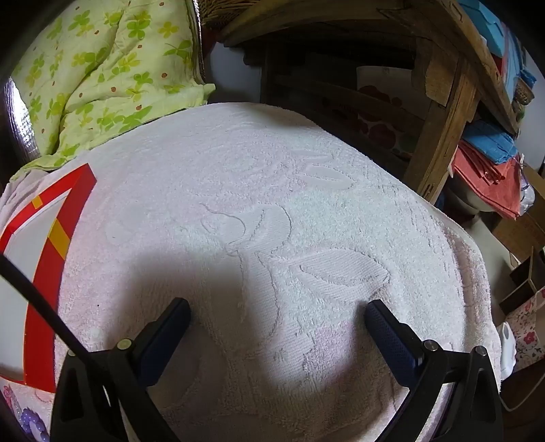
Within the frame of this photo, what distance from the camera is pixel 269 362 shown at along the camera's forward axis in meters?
0.088

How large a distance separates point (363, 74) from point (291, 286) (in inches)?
23.58

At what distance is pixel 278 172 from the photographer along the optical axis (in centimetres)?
18.8

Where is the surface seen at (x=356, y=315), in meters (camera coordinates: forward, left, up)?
(0.103, -0.043, -0.041)

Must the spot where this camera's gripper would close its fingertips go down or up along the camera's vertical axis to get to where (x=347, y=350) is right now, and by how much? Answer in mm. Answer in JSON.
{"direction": "down", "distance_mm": 19}

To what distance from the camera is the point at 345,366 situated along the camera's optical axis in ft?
0.278

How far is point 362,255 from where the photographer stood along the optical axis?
0.422ft

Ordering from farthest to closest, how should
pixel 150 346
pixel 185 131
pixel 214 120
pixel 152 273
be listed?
pixel 214 120 > pixel 185 131 > pixel 152 273 > pixel 150 346

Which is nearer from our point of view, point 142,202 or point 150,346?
point 150,346

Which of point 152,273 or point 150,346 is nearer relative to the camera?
point 150,346

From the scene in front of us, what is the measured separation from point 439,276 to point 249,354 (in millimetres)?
140

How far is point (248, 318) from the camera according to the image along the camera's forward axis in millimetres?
103

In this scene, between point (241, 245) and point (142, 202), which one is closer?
point (241, 245)

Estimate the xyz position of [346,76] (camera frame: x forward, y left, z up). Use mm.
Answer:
(477, -219, 509)

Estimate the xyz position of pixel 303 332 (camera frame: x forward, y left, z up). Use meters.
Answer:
(0.098, -0.014, -0.046)

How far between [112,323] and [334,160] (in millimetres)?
246

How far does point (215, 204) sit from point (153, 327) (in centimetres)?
10.8

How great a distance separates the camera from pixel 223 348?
9.2 cm

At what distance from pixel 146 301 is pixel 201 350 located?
0.048m

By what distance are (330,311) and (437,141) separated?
12.71 inches

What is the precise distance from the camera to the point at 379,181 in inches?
7.47

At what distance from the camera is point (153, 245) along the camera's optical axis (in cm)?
13.4

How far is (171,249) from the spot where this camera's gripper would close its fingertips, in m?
0.079

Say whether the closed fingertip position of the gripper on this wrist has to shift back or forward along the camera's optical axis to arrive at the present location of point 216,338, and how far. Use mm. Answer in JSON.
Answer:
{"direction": "back", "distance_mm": 34}

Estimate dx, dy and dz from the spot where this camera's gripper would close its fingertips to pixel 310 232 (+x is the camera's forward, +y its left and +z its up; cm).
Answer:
(1.1, -2.2, 4.2)

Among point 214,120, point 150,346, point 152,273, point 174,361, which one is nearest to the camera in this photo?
point 150,346

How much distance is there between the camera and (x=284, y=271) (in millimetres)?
121
